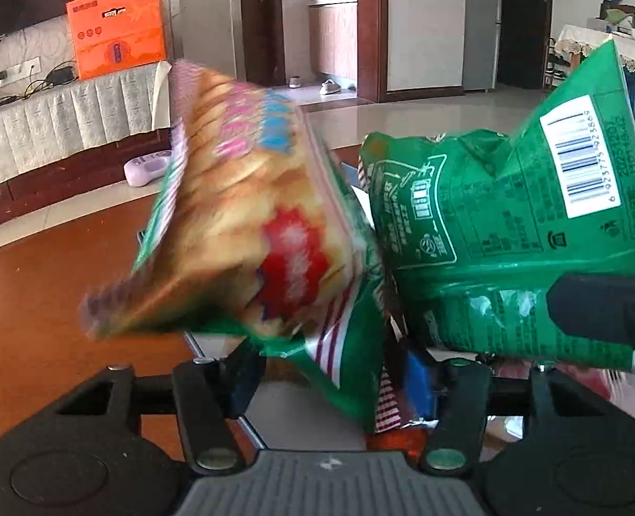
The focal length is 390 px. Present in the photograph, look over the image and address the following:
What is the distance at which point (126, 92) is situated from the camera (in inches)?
54.50

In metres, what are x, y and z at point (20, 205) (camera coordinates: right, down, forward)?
(-1.380, -0.230, 1.376)

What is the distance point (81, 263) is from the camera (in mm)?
264

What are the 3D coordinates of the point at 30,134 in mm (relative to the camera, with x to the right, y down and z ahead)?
(-1241, -518, 1246)

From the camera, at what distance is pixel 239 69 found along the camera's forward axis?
192.7 centimetres

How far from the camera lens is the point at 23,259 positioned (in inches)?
10.73

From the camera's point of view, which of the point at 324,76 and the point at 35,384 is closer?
the point at 35,384

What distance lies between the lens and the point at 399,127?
6.597 ft

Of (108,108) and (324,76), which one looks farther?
(324,76)

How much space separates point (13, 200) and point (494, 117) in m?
2.806

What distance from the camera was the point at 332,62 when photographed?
3004 millimetres

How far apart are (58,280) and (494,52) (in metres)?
3.514

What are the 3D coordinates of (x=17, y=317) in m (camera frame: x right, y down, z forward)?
(-0.217, 0.044, 0.212)

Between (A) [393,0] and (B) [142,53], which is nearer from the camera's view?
(B) [142,53]

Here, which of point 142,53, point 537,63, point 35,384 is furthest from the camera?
point 537,63

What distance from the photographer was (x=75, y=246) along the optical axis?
11.21 inches

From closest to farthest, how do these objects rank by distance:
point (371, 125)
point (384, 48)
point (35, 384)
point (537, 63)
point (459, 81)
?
point (35, 384)
point (371, 125)
point (384, 48)
point (459, 81)
point (537, 63)

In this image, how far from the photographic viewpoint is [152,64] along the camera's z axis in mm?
1376

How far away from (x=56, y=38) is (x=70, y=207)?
923 mm

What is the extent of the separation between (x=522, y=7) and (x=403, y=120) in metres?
2.654

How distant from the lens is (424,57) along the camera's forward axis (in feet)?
8.071

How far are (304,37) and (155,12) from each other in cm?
222.8

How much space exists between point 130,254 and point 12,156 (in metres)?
1.603
